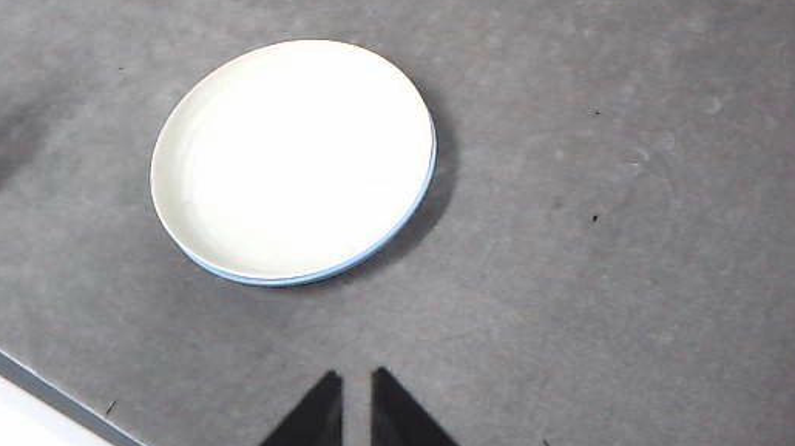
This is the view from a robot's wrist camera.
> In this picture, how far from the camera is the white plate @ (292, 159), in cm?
Around 51.2 centimeters
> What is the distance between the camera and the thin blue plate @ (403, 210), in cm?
Around 44.8 centimeters
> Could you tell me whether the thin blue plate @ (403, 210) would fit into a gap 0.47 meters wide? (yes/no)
Yes
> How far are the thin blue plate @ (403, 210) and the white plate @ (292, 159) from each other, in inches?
Around 4.2 inches
